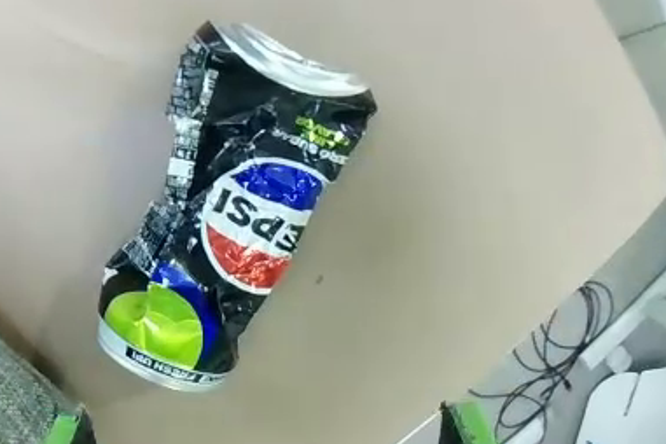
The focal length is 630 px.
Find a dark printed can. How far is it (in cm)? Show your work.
Position in the image: (268, 123)
Opposite edges: (134, 370), (293, 53)
Size in pixels = sqrt((293 - 134)**2 + (370 - 53)**2) = 355 px
Real size ~ 11.6 cm
Depth = focal length * real size / size in pixels = 630 * 11.6 / 355 = 20.6 cm
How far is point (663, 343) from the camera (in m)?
1.329
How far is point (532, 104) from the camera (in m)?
0.253
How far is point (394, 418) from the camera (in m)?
0.291
